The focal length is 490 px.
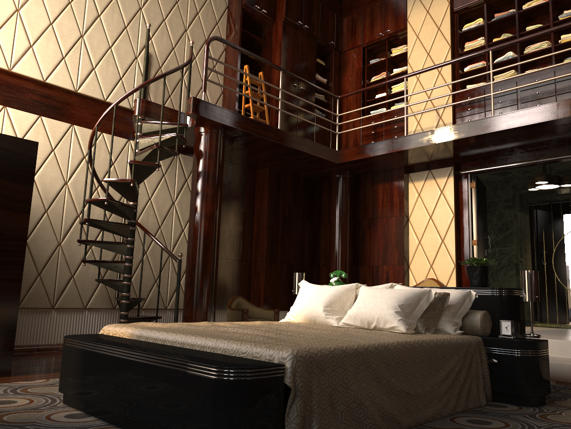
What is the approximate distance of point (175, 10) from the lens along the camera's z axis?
230 inches

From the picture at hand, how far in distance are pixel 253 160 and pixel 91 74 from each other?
2.07m

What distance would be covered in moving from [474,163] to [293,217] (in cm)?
236

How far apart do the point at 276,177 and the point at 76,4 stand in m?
2.97

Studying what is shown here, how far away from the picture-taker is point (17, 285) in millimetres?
3232

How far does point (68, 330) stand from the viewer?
4.64 metres

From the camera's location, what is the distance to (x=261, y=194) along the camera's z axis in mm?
6425

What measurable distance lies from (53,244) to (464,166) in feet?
15.0

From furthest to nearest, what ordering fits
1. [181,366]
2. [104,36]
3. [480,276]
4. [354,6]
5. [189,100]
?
[354,6] > [104,36] > [189,100] > [480,276] > [181,366]

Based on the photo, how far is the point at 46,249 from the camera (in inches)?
179

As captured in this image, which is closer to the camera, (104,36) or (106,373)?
(106,373)

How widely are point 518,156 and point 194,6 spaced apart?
13.7 ft

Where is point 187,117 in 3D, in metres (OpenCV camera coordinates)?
(-0.99, -0.98, 5.01)

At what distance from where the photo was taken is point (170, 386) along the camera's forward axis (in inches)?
70.2

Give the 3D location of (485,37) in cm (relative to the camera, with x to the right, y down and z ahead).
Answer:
(240, -212, 593)

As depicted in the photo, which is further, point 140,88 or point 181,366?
point 140,88

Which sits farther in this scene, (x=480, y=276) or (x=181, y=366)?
(x=480, y=276)

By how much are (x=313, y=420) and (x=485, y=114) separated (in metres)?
4.94

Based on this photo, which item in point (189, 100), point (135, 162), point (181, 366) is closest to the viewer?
point (181, 366)

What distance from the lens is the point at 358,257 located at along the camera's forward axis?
651 cm

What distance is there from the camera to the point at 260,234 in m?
6.32

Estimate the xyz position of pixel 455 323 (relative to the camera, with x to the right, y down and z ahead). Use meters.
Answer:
(1.01, 0.65, 2.93)

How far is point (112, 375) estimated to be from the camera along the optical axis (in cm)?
208
